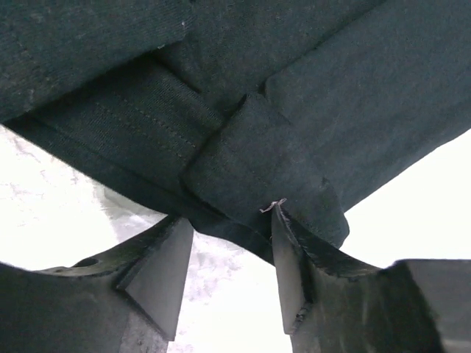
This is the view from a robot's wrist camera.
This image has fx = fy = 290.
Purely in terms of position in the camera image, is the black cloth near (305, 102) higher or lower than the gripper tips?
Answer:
higher
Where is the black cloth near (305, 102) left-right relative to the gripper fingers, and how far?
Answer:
3.6cm right
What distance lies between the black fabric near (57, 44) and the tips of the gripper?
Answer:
~10.0cm
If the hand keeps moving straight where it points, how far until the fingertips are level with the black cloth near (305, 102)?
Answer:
~3.6cm
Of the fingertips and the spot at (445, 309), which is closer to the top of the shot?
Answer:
the fingertips
